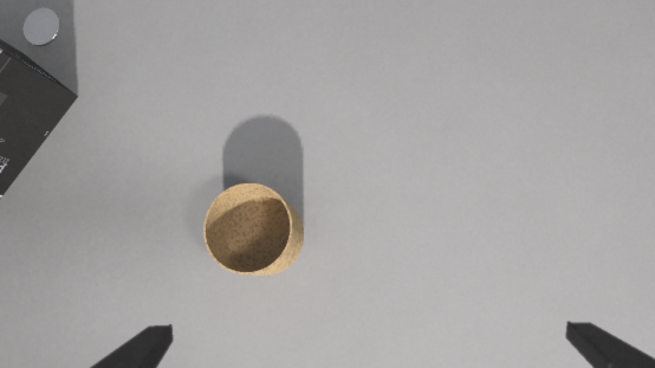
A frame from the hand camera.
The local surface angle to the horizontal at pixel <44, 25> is 0°.
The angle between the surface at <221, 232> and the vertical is 3°.
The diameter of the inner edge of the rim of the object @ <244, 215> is 4.5 centimeters.
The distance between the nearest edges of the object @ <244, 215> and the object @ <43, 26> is 16.4 centimeters.
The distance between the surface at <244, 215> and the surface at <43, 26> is 18.2 centimeters.
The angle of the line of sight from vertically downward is 15°.
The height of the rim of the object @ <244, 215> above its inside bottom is 3.1 centimeters.
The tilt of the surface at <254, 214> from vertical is 90°.
